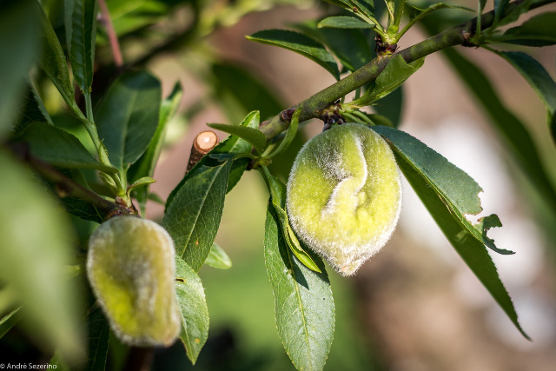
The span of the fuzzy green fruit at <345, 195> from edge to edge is 3.4 centimetres.
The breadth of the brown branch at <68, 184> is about 0.6 centimetres.
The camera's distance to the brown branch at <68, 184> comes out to 21.0 centimetres.
